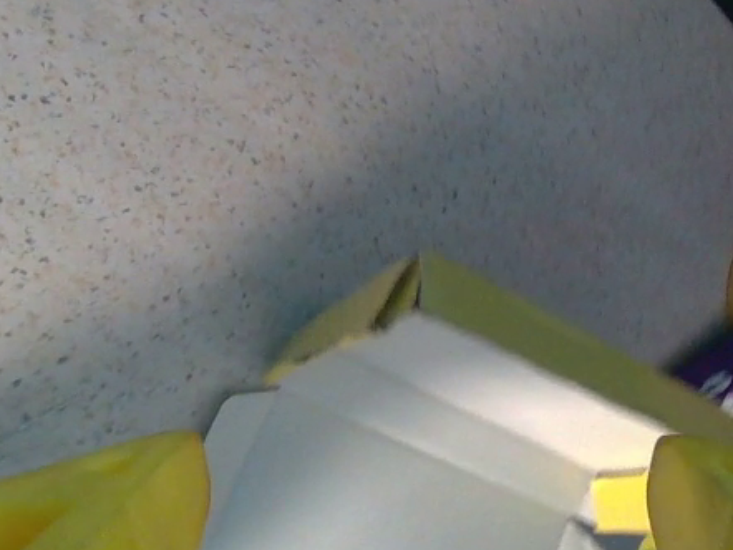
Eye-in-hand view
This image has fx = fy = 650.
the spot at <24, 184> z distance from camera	28.5 cm.
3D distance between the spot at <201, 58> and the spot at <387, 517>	25.4 cm.
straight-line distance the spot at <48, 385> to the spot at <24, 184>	8.7 cm.
